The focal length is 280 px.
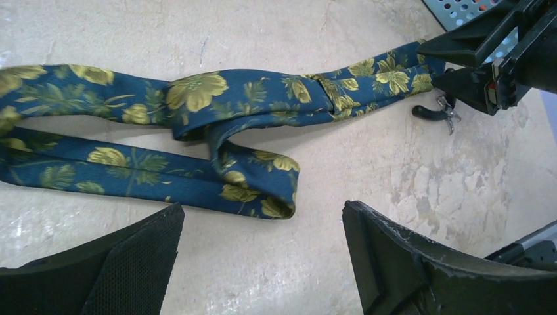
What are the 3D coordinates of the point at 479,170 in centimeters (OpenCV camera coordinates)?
(28.4, 1.4, 40.2)

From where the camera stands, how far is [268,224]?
24.4cm

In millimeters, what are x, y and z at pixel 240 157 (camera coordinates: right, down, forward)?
(-35, -2, 229)

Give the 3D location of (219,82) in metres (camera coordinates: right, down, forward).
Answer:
(-0.046, -0.057, 0.205)

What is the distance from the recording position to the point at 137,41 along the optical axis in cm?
22.4

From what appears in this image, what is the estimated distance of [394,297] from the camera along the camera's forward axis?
0.097 m

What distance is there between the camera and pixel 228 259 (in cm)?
22.4

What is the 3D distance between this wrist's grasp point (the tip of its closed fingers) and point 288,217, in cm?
9.6

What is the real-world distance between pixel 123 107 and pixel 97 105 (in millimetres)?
16

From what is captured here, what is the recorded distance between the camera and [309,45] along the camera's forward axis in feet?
0.994

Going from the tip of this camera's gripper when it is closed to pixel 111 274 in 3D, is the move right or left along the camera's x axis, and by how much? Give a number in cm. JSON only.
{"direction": "left", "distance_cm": 4.5}

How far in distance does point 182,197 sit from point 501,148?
0.480 metres

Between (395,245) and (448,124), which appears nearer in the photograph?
(395,245)

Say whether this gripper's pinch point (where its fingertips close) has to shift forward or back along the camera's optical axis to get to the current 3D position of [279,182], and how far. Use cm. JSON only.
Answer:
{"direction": "forward", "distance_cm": 8.3}

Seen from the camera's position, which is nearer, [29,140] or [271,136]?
[29,140]

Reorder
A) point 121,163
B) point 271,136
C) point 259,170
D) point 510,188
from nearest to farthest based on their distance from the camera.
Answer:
point 121,163 → point 259,170 → point 271,136 → point 510,188

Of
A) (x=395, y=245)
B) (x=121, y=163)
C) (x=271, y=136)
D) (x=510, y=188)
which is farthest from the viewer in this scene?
(x=510, y=188)

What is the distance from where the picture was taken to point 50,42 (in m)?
0.197

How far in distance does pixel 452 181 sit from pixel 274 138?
0.850 ft

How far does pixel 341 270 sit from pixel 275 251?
0.072 m

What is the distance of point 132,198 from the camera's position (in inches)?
7.94

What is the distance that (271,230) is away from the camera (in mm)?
245

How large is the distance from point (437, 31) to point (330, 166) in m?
0.303

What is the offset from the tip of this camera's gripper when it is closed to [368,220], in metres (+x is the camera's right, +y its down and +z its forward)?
(0.046, 0.001, -0.024)

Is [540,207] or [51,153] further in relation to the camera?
[540,207]

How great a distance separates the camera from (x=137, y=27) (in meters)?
0.226

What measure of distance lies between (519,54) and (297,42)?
21.1 cm
